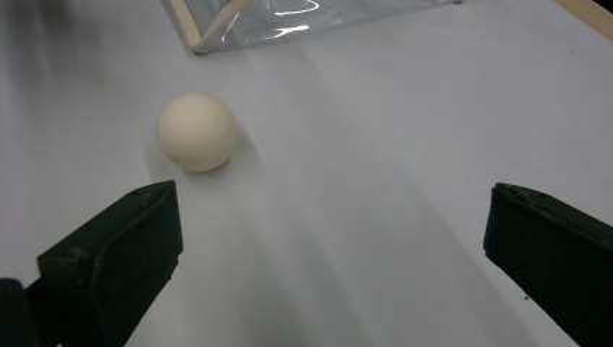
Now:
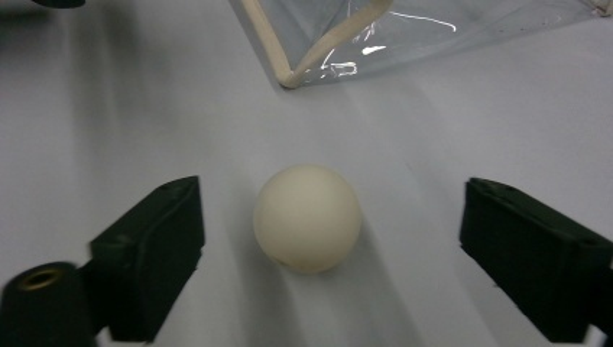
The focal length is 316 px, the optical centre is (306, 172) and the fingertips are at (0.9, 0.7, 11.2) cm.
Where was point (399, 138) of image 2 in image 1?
[284, 88]
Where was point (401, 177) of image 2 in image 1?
[283, 114]
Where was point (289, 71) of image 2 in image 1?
[199, 39]
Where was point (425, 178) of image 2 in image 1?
[301, 114]
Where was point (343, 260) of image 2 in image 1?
[229, 159]
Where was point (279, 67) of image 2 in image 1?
[191, 35]
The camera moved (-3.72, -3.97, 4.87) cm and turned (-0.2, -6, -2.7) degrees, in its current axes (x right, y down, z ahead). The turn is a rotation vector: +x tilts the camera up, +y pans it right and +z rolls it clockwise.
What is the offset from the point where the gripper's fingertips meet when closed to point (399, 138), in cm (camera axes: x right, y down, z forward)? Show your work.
Same point in image 1: (284, 88)
Lens distortion: small
Corrected for the turn = (284, 88) rotated by (0.2, 6, 2.7) degrees = (321, 87)
Shift in x = 321 - 399 = -78 px
Pixels from centre = 321 - 306 = 15 px
Depth = (focal length × move right - pixels from centre × move ahead) / shift = (316 × (-3.72) - 15 × 4.87) / (-78) = (-1175.52 - 73.05) / (-78) = -1248.57 / (-78) = 16.0 cm
Right of the camera = (x - centre x) × depth / focal length = (399 - 306) × 16.0 / 316 = 4.7 cm
Down from the camera = (y - centre y) × depth / focal length = (138 - 172) × 16.0 / 316 = -1.7 cm
From the fingertips = (right, down, depth) - fingertips = (4.7, -1.7, 16.0) - (0.9, 0.7, 11.2) = (3.8, -2.4, 4.8) cm
Is that point where the fingertips would close? no
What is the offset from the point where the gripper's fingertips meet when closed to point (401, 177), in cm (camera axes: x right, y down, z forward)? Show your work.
Same point in image 1: (283, 114)
Lens distortion: small
Corrected for the turn = (283, 114) rotated by (0.2, 6, 2.7) degrees = (319, 113)
Shift in x = 319 - 401 = -82 px
Pixels from centre = 319 - 306 = 13 px
Depth = (focal length × move right - pixels from centre × move ahead) / shift = (316 × (-3.72) - 13 × 4.87) / (-82) = (-1175.52 - 63.31) / (-82) = -1238.83 / (-82) = 15.1 cm
Right of the camera = (x - centre x) × depth / focal length = (401 - 306) × 15.1 / 316 = 4.5 cm
Down from the camera = (y - centre y) × depth / focal length = (177 - 172) × 15.1 / 316 = 0.2 cm
From the fingertips = (right, down, depth) - fingertips = (4.5, 0.2, 15.1) - (0.9, 0.7, 11.2) = (3.6, -0.5, 3.9) cm
Is that point where the fingertips would close? no
